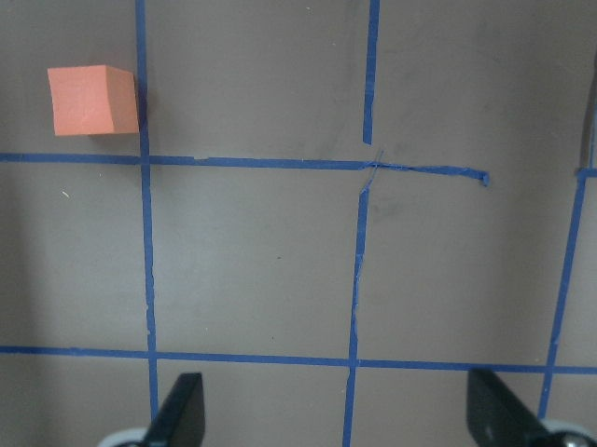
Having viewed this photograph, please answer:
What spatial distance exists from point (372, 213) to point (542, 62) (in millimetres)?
234

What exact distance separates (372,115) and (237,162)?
0.155 metres

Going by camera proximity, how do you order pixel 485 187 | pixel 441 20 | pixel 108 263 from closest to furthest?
1. pixel 441 20
2. pixel 485 187
3. pixel 108 263

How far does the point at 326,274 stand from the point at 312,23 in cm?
27.2

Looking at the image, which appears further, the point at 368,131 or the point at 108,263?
the point at 108,263

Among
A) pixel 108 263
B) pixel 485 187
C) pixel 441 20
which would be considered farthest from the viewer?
pixel 108 263

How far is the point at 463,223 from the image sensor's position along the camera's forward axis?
48.6 cm

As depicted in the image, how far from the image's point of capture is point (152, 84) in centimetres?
46.3

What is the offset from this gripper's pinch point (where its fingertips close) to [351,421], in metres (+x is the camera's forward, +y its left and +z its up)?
(0.385, -0.053, -0.191)

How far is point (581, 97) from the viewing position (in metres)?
0.454

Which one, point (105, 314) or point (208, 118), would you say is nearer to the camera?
point (208, 118)

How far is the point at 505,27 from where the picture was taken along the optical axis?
17.34 inches

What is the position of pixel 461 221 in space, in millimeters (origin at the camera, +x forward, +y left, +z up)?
(486, -181, 4)

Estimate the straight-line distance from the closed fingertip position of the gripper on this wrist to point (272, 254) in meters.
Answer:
0.343

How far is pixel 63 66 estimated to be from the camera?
461mm

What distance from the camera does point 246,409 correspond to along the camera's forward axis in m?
0.545

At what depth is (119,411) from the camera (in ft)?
1.808

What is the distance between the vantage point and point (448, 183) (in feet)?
1.565

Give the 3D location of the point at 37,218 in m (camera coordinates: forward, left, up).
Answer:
(0.499, 0.303, 0.008)

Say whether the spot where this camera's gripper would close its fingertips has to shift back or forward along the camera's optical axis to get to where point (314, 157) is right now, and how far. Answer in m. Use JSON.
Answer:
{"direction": "forward", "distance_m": 0.314}

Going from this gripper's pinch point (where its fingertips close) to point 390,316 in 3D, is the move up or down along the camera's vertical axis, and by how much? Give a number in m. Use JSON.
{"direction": "down", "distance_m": 0.051}

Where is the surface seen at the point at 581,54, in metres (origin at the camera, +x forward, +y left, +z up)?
(0.444, -0.291, 0.176)

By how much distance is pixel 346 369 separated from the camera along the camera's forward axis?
0.529 meters

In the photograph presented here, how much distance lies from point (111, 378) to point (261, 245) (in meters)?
0.259

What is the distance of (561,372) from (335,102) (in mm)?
421

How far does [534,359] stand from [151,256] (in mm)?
473

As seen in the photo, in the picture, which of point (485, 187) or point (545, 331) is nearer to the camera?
point (485, 187)
